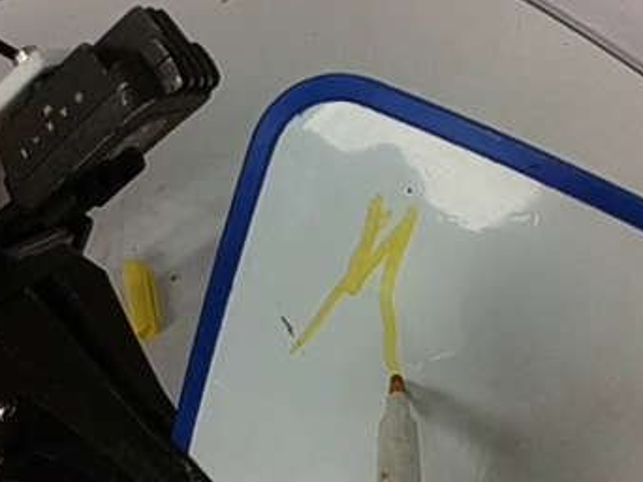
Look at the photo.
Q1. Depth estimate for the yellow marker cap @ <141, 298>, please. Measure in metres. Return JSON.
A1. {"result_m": 0.318}

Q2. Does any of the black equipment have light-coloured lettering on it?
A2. Yes, it does.

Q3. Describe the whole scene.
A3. A whiteboard with a rounded blue border lies on a pale surface, and a marker tip touches the end of a yellow zigzag drawn on it. A yellow cap lies beside the board, and black mechanical parts fill the left edge of the view.

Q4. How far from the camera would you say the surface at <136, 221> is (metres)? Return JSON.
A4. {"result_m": 0.355}

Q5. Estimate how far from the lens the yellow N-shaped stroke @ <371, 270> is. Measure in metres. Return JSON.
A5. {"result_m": 0.134}

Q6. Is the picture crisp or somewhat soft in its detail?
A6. The picture is somewhat soft, with slightly blurred fine detail.

